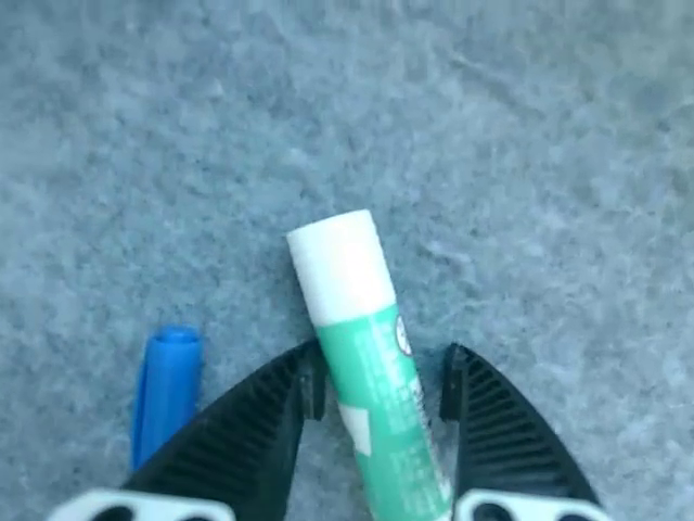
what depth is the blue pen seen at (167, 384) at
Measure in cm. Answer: roughly 11.9 cm
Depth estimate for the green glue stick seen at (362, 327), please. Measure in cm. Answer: roughly 11.3 cm
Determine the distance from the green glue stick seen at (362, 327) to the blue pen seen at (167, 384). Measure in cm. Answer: roughly 5.0 cm
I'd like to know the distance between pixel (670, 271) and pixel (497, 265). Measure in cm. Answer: roughly 4.4 cm
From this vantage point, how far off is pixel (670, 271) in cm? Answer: roughly 12.6 cm
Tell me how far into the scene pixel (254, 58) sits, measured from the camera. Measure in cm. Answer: roughly 12.5 cm
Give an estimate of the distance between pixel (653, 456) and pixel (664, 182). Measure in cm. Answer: roughly 7.1 cm
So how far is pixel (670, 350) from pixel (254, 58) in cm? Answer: roughly 13.1 cm
